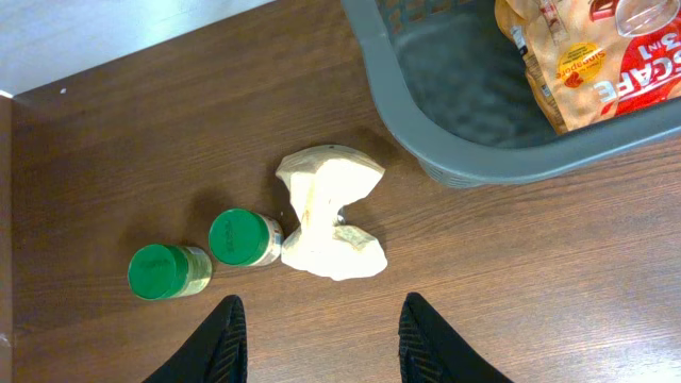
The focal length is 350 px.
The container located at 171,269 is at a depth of 40.3 centimetres.
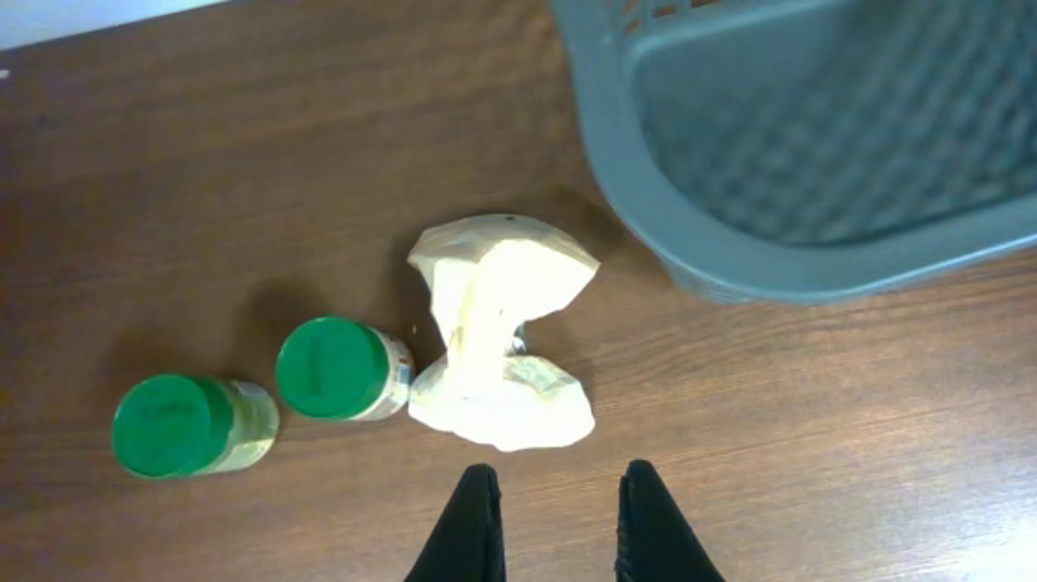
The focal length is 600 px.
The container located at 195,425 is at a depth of 37.9 centimetres.
